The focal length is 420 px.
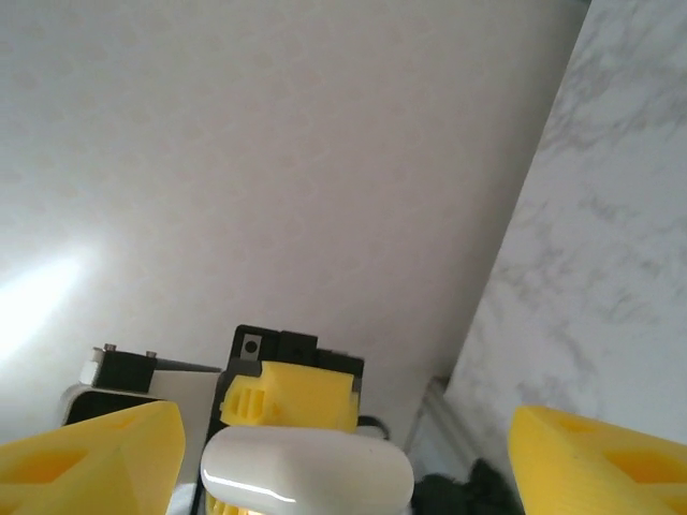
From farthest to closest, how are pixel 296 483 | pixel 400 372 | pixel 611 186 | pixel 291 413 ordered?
pixel 400 372
pixel 611 186
pixel 291 413
pixel 296 483

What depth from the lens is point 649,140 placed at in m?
0.48

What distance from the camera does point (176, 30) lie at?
60.2cm

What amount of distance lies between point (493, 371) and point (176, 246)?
533mm

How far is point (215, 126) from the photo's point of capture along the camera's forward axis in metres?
0.64

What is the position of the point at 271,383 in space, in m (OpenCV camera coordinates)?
(-0.026, 0.044, 0.145)

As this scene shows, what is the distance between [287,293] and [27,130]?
0.45 metres

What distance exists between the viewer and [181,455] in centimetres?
9.3

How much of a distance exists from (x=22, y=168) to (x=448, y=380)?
2.598 ft

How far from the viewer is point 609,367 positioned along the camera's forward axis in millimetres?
456

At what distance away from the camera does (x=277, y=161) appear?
666mm

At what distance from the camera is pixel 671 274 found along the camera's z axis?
415 millimetres

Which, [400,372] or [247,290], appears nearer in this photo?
[247,290]

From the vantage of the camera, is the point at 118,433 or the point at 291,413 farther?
the point at 291,413

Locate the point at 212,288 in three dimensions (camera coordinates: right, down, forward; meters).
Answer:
(-0.220, 0.051, 0.690)

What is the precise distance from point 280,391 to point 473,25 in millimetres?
728

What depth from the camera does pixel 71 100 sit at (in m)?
0.59

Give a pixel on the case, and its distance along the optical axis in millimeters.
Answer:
(306,471), 101 millimeters
